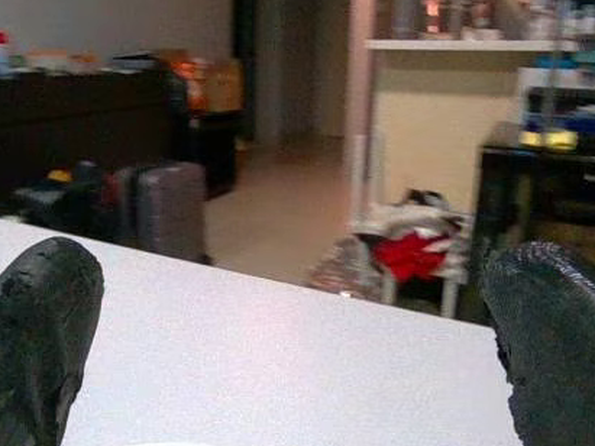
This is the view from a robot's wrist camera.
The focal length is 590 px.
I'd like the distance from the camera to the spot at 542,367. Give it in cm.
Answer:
~8.4 cm
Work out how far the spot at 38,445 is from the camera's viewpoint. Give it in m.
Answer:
~0.070 m
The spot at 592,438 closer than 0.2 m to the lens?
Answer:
yes
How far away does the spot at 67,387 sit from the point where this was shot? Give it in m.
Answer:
~0.080 m
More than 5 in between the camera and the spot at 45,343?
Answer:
no
